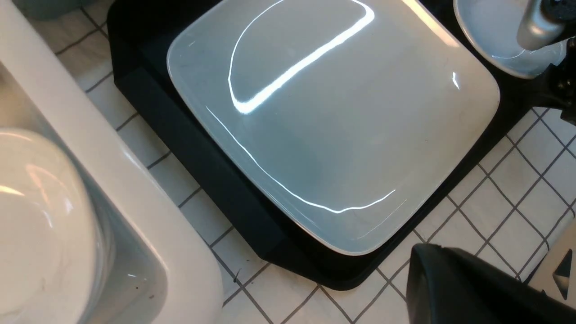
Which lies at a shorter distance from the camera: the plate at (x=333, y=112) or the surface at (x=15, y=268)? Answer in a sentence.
That's the surface at (x=15, y=268).
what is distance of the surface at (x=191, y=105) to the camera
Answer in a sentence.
I'd say 32 cm.
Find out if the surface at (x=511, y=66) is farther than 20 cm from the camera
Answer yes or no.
Yes.
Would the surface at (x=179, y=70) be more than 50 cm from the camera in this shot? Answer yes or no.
No.
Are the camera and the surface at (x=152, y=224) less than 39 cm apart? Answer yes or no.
Yes.
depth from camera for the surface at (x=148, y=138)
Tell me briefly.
32 cm, roughly.
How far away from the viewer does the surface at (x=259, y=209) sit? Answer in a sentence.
It's about 31 cm away.
